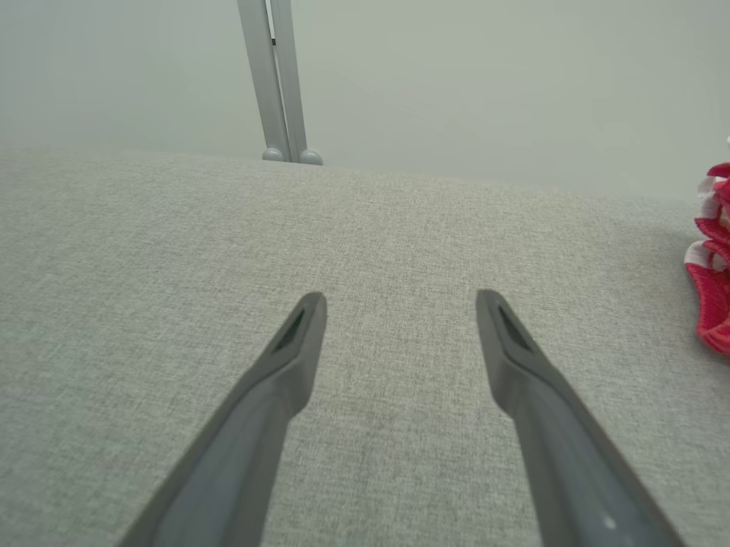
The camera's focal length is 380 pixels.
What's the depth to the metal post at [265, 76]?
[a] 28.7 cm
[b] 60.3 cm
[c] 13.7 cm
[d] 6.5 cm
b
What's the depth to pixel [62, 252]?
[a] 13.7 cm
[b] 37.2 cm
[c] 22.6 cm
c
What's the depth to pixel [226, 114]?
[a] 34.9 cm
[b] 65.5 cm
b
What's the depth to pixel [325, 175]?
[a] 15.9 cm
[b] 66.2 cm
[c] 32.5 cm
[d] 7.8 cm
c
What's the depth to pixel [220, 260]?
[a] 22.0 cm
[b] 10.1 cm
a
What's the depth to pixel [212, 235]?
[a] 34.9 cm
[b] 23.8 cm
b
